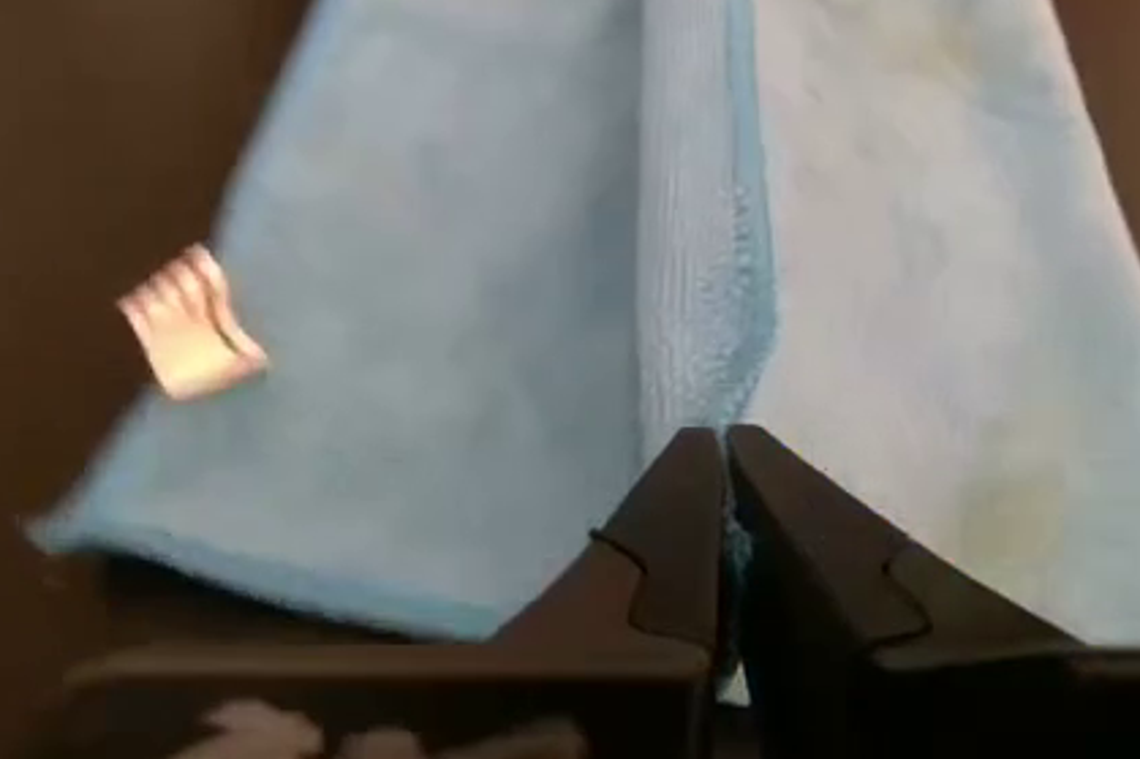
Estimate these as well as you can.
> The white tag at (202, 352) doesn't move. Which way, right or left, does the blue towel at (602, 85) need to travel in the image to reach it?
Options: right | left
left
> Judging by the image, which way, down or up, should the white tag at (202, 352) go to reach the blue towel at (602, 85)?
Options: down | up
up
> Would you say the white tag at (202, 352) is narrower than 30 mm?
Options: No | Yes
Yes
